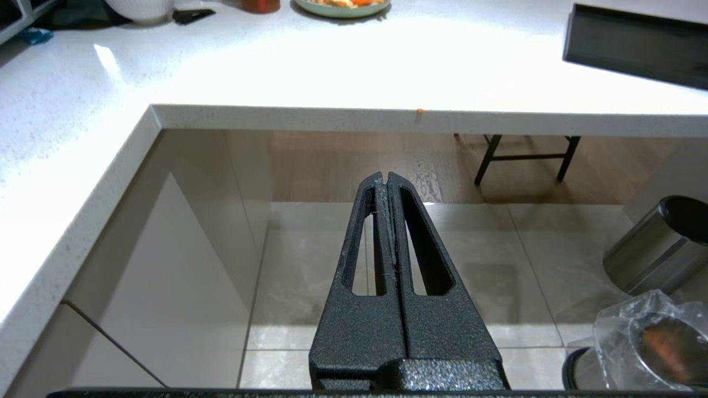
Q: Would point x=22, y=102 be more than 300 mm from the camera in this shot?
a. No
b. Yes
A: b
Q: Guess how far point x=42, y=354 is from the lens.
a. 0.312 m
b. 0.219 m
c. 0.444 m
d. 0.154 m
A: a
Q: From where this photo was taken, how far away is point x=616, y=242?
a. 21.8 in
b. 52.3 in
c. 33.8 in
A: b
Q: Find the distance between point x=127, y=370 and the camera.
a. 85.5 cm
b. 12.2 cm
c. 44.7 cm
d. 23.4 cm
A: c
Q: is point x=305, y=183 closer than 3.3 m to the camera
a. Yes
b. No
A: a
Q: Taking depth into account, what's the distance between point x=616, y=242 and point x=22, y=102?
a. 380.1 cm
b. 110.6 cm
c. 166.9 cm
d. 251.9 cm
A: c
